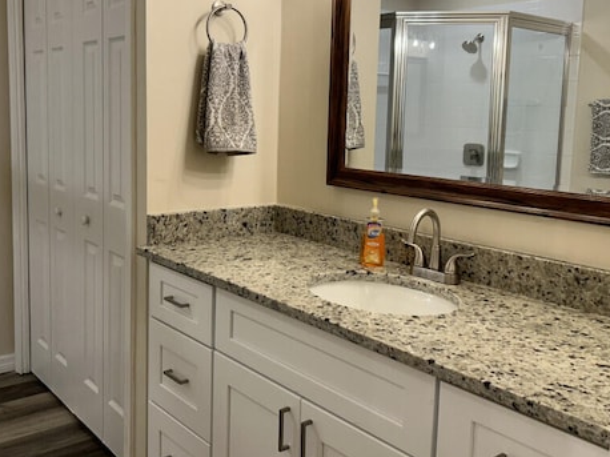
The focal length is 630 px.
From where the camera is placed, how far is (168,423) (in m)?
1.99

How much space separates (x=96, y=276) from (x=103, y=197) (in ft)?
1.04

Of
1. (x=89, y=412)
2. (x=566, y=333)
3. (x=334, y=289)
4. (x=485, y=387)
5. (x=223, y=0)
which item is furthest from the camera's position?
(x=89, y=412)

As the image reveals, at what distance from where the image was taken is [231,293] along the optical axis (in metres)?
1.64

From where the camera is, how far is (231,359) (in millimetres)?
1675

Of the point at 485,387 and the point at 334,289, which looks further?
the point at 334,289

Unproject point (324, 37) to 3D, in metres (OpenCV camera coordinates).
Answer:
(0.06, -0.63, 2.07)

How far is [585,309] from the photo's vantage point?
4.87 feet

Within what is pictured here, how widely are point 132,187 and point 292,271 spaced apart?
2.08ft

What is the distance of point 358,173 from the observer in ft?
6.60

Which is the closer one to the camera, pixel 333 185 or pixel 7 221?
pixel 333 185

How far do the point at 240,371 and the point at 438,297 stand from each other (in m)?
0.54

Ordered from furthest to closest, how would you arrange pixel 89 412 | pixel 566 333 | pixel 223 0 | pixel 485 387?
pixel 89 412 → pixel 223 0 → pixel 566 333 → pixel 485 387

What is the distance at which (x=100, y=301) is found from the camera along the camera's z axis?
2393mm

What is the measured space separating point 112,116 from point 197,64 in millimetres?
406

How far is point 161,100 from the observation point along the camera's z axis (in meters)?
1.94

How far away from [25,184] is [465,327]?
2.30 metres

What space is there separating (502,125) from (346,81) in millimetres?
569

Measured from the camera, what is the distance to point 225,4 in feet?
6.62

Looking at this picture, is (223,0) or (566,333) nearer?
(566,333)

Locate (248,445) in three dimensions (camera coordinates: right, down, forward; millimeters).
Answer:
(-146, 552, 1644)

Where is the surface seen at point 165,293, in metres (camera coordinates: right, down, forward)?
(-0.42, 0.20, 1.93)

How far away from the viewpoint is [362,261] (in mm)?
1838
